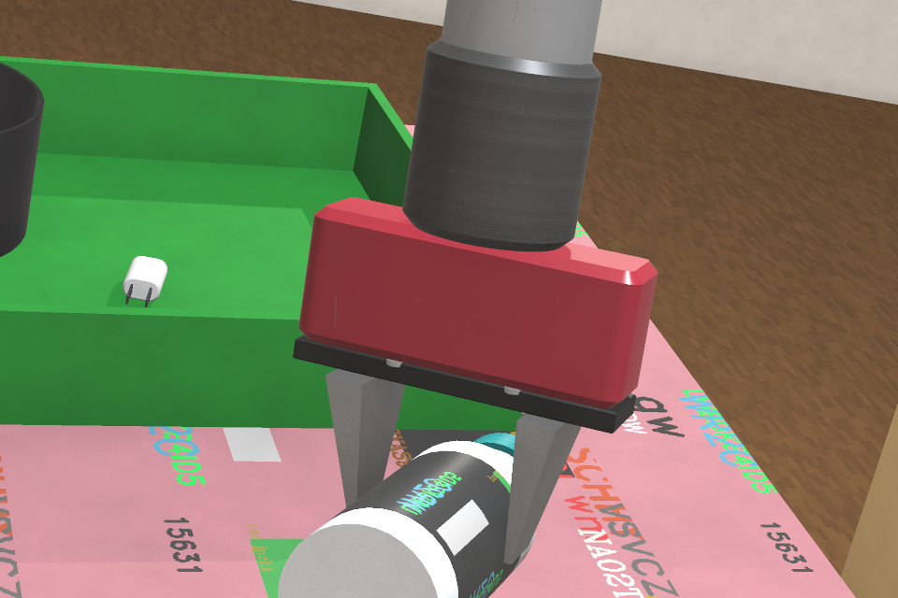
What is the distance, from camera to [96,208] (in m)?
1.449

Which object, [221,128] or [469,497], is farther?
[221,128]

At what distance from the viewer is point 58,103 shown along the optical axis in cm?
150.4

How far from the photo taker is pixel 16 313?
113.9 cm

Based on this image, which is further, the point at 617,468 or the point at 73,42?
the point at 73,42

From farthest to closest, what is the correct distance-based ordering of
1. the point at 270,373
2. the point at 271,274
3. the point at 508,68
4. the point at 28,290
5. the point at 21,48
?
the point at 21,48 > the point at 271,274 > the point at 28,290 > the point at 270,373 > the point at 508,68

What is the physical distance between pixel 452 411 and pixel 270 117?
394mm

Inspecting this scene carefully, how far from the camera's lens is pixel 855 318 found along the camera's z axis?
12.611 feet

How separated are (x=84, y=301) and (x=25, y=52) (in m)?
3.062

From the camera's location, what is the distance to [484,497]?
0.551m

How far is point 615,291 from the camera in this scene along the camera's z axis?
52.4 centimetres

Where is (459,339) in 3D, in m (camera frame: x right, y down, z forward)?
(0.003, 0.011, 0.540)

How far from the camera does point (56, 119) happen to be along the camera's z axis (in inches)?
59.42

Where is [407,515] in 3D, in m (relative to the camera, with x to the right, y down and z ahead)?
(-0.011, 0.055, 0.515)

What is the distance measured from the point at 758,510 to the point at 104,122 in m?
0.591

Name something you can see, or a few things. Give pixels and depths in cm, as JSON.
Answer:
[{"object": "bottle", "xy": [416, 531], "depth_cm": 50.9}]

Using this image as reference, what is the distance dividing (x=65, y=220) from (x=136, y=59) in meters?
2.993

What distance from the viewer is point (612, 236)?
397.4 cm
